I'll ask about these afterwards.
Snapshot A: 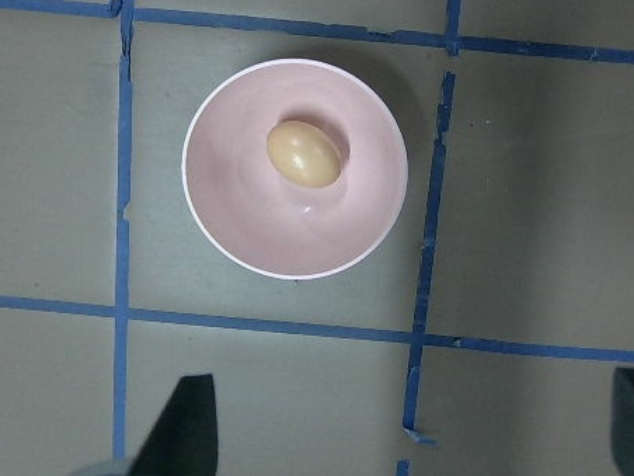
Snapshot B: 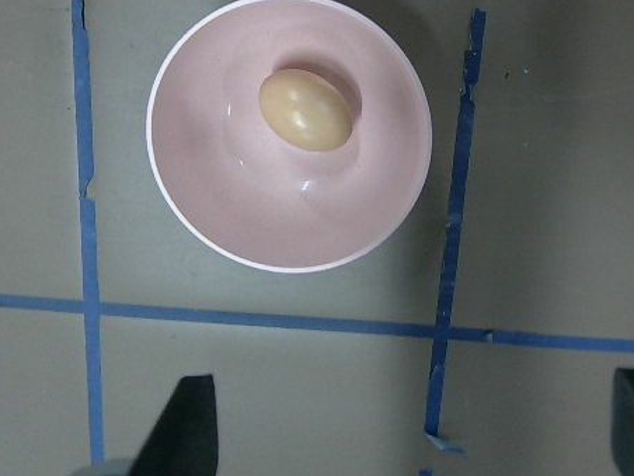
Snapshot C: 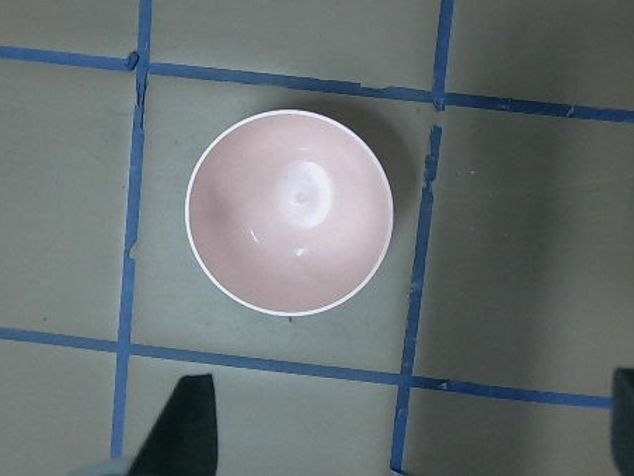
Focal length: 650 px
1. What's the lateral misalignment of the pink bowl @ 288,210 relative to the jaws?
Roughly 7 centimeters left for the pink bowl @ 288,210.
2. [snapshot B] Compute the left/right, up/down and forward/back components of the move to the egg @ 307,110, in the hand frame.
About 4 centimeters left, 6 centimeters up and 18 centimeters forward.
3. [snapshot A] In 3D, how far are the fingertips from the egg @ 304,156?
It's 31 centimeters.
